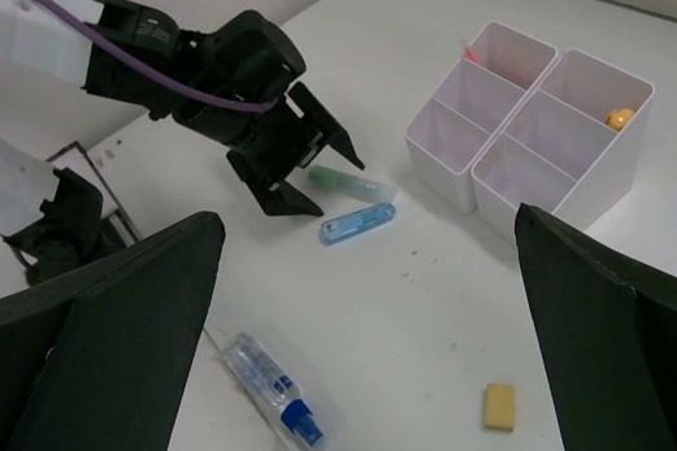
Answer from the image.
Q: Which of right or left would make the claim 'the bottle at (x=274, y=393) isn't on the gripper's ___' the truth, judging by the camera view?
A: right
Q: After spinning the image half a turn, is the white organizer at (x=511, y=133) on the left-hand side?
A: yes
